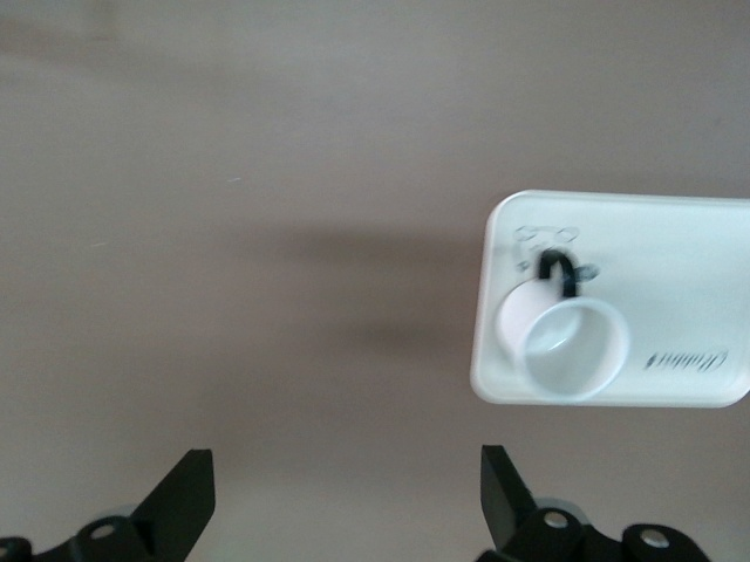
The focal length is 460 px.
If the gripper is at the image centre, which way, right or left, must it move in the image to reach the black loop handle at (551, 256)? Right.
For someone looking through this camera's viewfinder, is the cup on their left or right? Right.
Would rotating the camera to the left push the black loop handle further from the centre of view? Yes.
